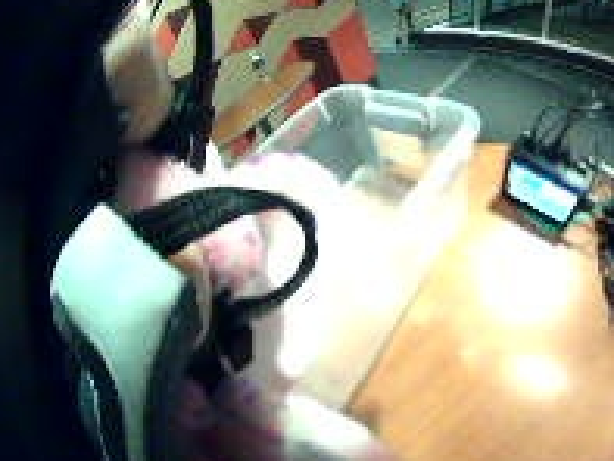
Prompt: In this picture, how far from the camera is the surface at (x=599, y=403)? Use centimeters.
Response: 8.1 centimeters.

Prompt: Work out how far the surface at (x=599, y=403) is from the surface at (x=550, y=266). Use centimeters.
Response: 22.3 centimeters.

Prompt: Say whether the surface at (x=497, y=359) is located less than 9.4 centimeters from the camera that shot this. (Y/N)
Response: N.

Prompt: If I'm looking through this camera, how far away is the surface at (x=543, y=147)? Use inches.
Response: 7.7 inches.

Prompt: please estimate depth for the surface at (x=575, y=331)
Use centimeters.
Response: 14.8 centimeters.

